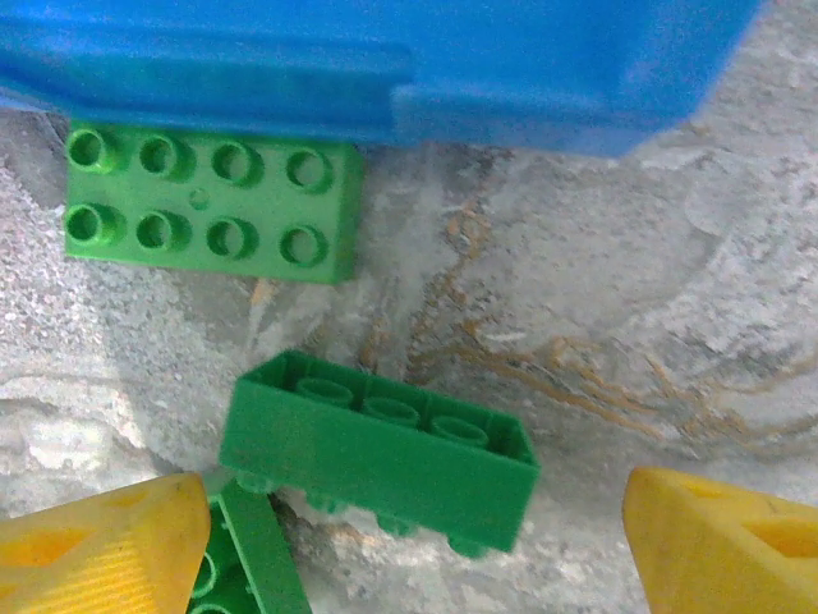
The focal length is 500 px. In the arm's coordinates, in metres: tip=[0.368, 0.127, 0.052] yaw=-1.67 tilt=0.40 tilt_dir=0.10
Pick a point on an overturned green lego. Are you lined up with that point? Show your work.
Overturned green lego: pixel (377, 448)
Where the gripper would land: (418, 484)
Error right in the image ~ -0.008 m
Error up in the image ~ 0.007 m
Image right, in the arm's axes = (cos(yaw), sin(yaw)) = (cos(-1.67), sin(-1.67)) = (-0.099, -0.995)
Image up, in the arm's axes = (-sin(yaw), cos(yaw)) = (0.995, -0.099)
Move = error right * image right + error up * image up = -0.008 * (-0.099, -0.995) + 0.007 * (0.995, -0.099) = (0.008, 0.007) m
Target = tip + move = (0.368, 0.127) + (0.008, 0.007) = (0.376, 0.134) m
Distance to move = sqrt(0.008**2 + 0.007**2) = 0.011 m
Lined up (within 0.02 m)? 0.011 < 0.02, so yes
